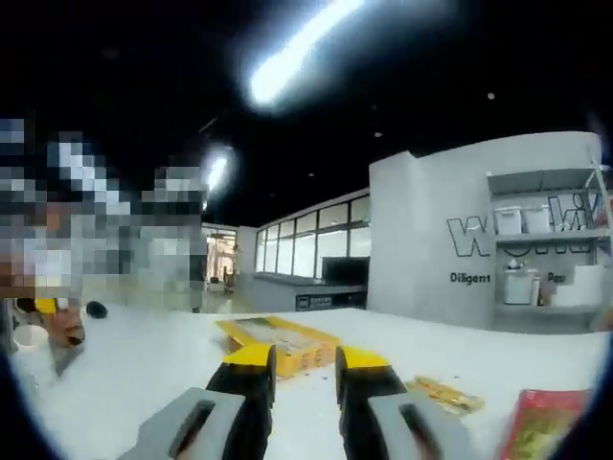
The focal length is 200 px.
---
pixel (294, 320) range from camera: 77 cm
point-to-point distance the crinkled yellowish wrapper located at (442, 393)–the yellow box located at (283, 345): 32 cm
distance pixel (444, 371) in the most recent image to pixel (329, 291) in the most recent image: 230 cm
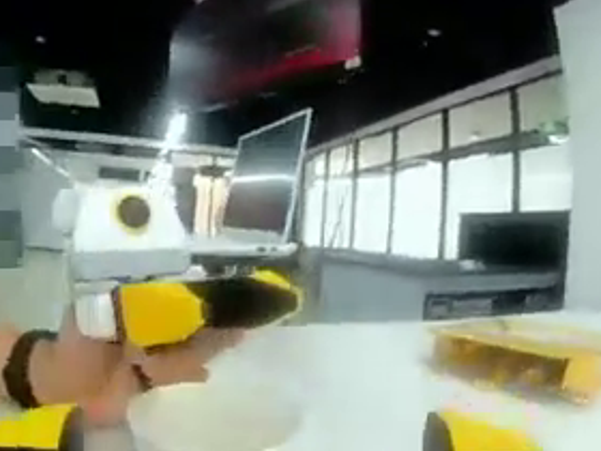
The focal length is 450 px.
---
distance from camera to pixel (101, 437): 30 cm
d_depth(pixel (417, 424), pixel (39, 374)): 10 cm
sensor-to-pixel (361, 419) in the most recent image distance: 40 cm
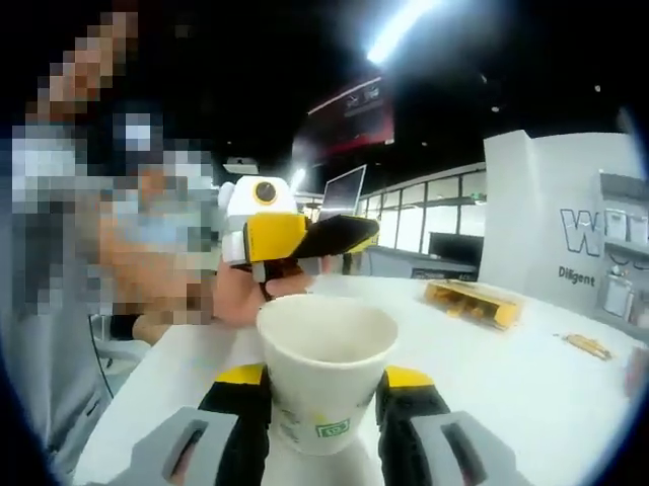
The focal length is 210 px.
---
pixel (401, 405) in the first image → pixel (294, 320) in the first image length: 76 cm
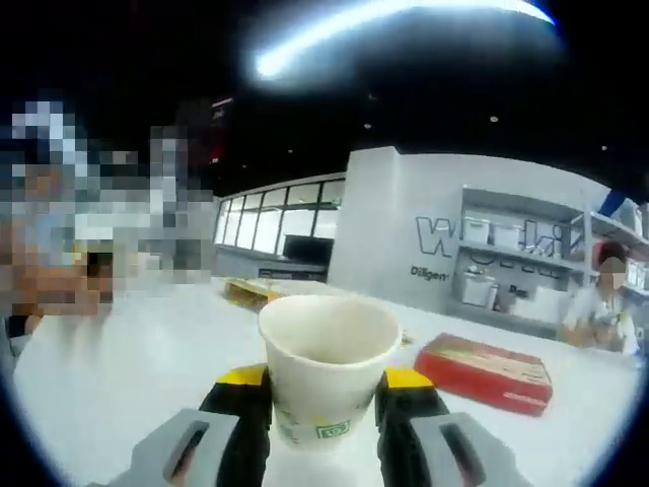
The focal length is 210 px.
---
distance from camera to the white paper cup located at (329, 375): 7 cm
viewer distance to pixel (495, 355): 29 cm
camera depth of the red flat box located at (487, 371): 23 cm
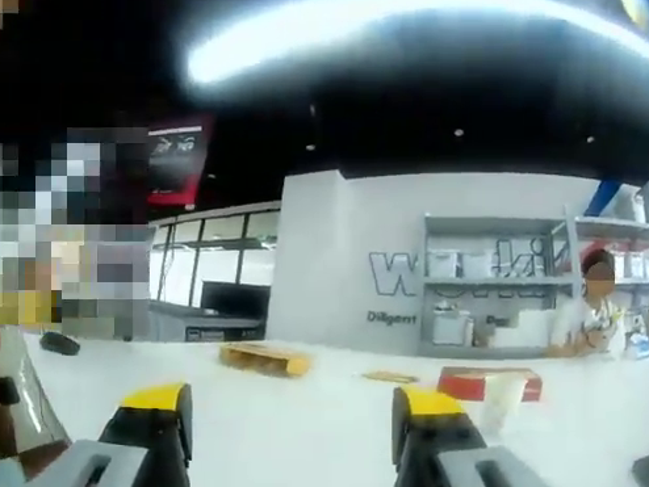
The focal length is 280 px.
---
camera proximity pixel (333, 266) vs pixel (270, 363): pixel (270, 363)
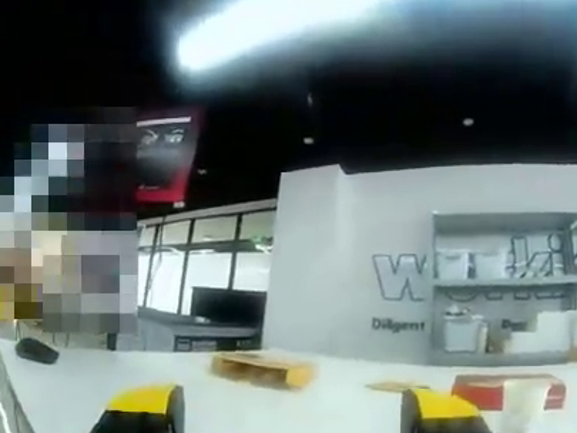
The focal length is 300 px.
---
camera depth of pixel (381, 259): 283 cm
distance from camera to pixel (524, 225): 207 cm
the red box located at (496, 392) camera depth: 40 cm
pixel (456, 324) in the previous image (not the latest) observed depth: 192 cm
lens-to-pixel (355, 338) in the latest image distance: 262 cm
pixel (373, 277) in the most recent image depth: 279 cm
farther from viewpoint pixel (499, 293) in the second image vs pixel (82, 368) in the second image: pixel (499, 293) in the second image
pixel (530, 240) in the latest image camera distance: 211 cm
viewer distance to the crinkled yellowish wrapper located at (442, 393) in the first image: 22 cm
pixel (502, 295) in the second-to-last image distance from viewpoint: 226 cm
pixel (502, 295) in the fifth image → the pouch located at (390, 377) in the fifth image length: 215 cm
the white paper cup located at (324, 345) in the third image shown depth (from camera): 11 cm
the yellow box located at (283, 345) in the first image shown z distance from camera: 37 cm
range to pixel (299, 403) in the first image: 24 cm
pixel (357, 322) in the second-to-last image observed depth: 287 cm
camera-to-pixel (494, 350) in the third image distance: 24 cm
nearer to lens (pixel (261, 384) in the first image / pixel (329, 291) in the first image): pixel (261, 384) in the first image
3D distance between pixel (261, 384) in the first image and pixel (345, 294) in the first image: 270 cm
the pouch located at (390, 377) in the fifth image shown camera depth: 75 cm
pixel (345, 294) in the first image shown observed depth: 267 cm
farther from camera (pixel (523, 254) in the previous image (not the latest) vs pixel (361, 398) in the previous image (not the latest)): pixel (523, 254) in the previous image (not the latest)
